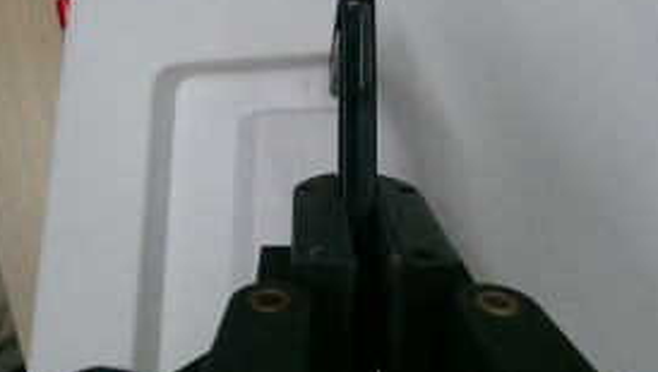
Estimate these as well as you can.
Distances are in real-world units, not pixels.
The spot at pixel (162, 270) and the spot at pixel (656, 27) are 13.5 centimeters apart.
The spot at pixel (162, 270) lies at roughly 13.9 centimeters from the camera.
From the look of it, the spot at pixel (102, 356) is 12.9 centimeters from the camera.
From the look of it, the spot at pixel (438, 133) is 12.9 centimeters from the camera.
